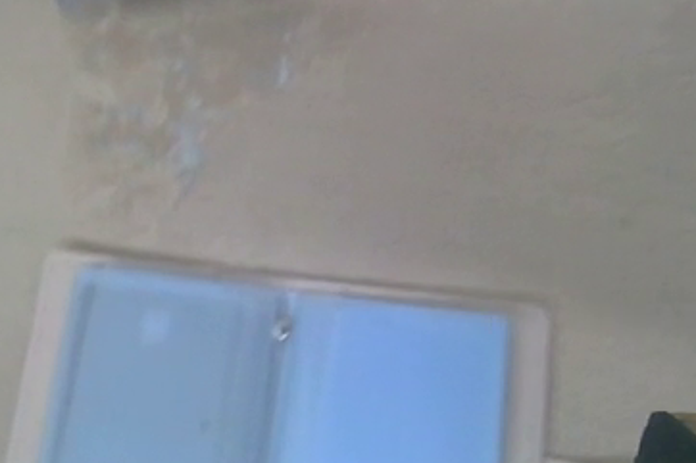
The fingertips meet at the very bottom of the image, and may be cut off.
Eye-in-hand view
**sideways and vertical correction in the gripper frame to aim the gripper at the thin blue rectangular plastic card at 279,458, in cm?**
Left by 0.9cm, down by 10.2cm.

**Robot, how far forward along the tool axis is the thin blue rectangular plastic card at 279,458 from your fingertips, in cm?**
About 9.3cm.

